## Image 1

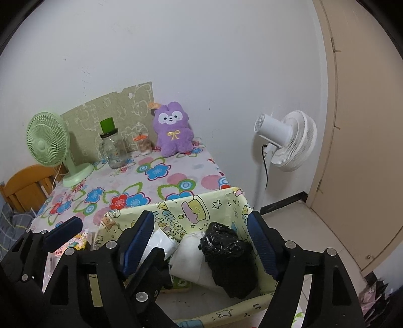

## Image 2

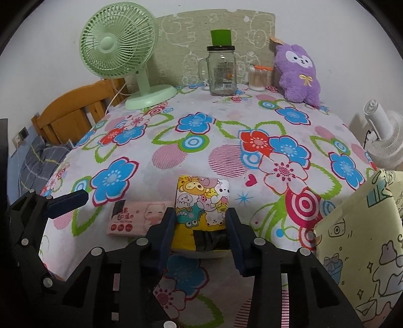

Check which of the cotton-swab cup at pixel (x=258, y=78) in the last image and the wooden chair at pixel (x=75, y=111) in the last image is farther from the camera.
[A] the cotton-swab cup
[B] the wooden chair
B
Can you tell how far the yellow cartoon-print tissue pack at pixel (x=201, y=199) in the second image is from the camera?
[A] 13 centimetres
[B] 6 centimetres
A
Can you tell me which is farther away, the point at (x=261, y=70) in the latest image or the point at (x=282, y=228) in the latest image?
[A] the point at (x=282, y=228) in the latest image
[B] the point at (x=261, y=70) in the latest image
B
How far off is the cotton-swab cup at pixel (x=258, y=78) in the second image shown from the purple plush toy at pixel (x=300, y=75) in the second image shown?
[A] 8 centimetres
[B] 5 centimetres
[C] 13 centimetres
C
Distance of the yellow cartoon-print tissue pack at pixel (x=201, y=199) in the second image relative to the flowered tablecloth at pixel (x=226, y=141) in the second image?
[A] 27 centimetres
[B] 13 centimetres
B
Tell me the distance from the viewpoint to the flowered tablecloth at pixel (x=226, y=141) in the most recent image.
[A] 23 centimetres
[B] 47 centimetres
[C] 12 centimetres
A
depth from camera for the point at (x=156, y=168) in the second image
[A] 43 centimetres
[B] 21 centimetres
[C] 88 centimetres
B
